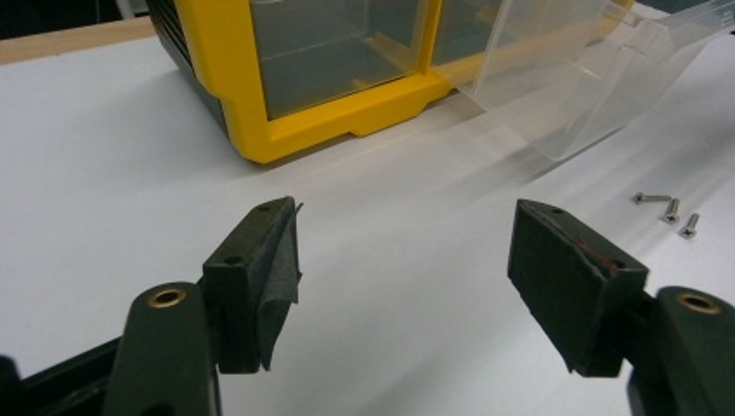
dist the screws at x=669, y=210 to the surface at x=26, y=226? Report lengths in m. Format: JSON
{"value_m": 0.351}
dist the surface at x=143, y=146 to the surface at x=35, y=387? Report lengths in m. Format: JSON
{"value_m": 0.206}
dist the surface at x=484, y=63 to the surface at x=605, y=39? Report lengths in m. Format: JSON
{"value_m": 0.064}
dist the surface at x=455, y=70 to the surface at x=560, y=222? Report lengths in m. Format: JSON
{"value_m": 0.184}
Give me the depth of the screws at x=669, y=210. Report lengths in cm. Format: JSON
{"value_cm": 22.2}
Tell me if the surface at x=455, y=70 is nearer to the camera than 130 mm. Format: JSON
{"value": false}
